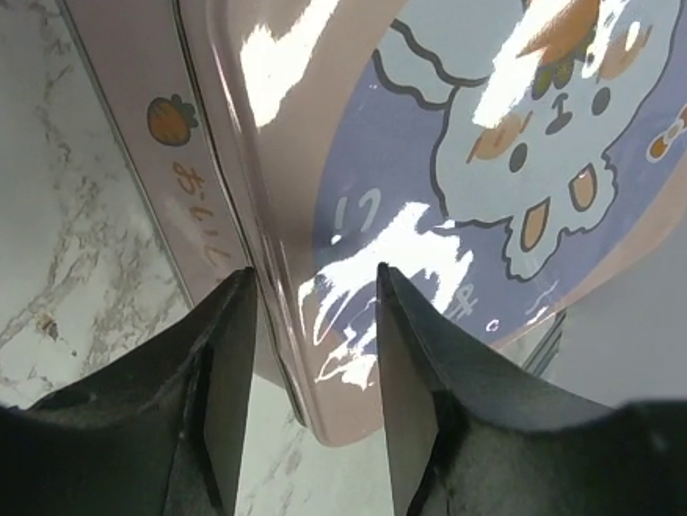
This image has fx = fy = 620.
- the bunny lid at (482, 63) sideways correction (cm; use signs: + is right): +4.0
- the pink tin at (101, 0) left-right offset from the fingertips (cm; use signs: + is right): -4.5
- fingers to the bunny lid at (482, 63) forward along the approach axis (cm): 3.6
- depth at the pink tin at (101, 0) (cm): 13.1
